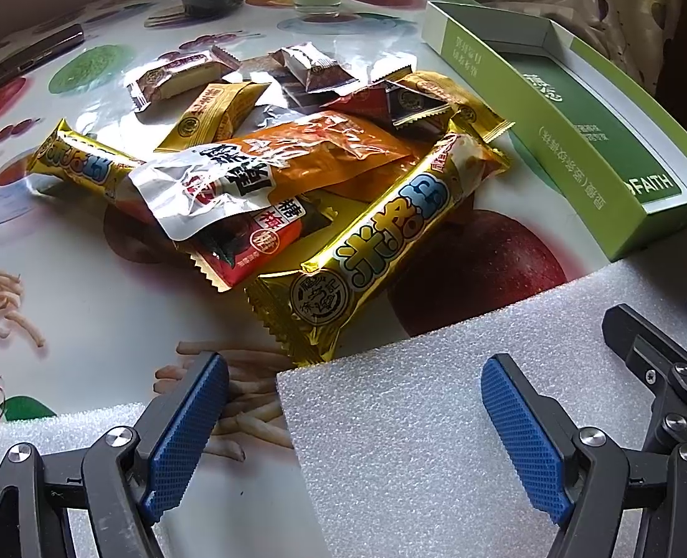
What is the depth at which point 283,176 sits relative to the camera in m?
0.143

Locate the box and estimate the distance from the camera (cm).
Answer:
[585,120], 22.8 cm

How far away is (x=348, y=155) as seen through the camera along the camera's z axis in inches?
6.41

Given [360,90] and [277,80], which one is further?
[277,80]

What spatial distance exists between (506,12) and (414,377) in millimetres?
335

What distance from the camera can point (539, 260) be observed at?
0.516 feet

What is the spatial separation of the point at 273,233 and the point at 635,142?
0.285 metres

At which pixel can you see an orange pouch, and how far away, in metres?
(279, 156), 0.148 metres

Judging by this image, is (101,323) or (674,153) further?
(674,153)

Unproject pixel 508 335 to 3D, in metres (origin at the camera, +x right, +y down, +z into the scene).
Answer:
(0.059, 0.021, 0.129)

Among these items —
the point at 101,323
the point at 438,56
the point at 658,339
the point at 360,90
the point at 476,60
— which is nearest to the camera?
the point at 658,339

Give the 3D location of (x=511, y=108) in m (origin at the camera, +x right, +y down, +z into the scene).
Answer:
(0.103, -0.104, 0.203)

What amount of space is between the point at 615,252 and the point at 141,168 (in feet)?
0.719

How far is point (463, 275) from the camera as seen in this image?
150mm

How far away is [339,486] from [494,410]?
2.01 inches

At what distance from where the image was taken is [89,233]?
148 millimetres

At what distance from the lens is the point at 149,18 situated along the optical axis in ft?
1.001

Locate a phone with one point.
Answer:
(23, 66)

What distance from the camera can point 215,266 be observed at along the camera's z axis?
0.118m

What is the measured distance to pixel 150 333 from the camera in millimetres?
127
